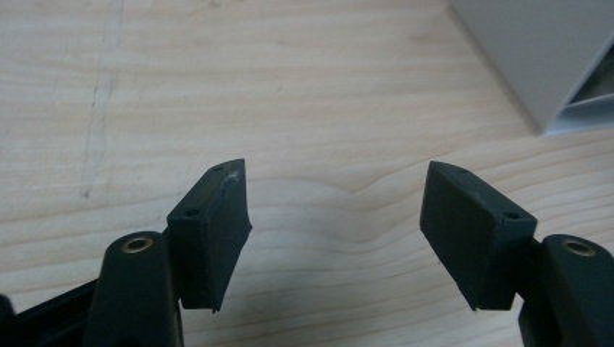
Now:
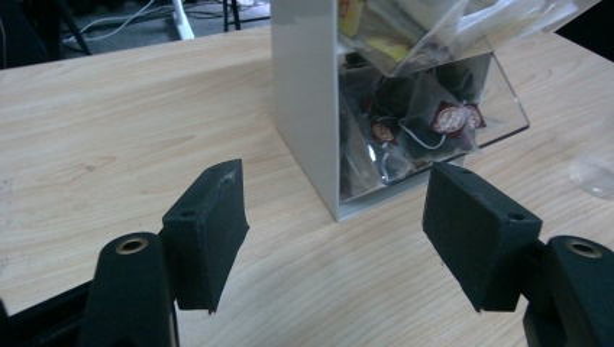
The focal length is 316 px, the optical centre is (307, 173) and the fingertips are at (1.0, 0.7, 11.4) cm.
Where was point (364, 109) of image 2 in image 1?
out of view
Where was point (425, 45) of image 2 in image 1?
out of view
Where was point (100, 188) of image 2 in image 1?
[226, 27]
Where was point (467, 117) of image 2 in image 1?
out of view
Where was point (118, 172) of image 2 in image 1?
[248, 15]
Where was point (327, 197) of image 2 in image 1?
[529, 100]
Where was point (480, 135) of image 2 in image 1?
out of view
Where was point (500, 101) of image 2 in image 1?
out of view
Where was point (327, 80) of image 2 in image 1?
out of view
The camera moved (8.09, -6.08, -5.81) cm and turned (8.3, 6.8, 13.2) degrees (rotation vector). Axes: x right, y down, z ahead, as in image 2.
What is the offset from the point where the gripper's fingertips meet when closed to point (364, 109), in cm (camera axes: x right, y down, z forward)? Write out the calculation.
Match in image 1: out of view, so can't triangulate
Depth: about 21.7 cm
Right of the camera = (x - centre x) * depth / focal length = (364 - 307) * 21.7 / 316 = 3.9 cm
Down from the camera = (y - centre y) * depth / focal length = (109 - 173) * 21.7 / 316 = -4.4 cm
From the fingertips = (right, down, depth) - fingertips = (3.9, -4.4, 21.7) - (1.0, 0.7, 11.4) = (2.9, -5.1, 10.3) cm
Between the fingers? no
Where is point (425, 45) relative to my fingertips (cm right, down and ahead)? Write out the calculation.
Match in image 1: out of view, so can't triangulate
Depth: about 15.2 cm
Right of the camera = (x - centre x) * depth / focal length = (425 - 307) * 15.2 / 316 = 5.7 cm
Down from the camera = (y - centre y) * depth / focal length = (45 - 173) * 15.2 / 316 = -6.2 cm
From the fingertips = (right, down, depth) - fingertips = (5.7, -6.2, 15.2) - (1.0, 0.7, 11.4) = (4.7, -6.9, 3.8) cm
Between the fingers? no
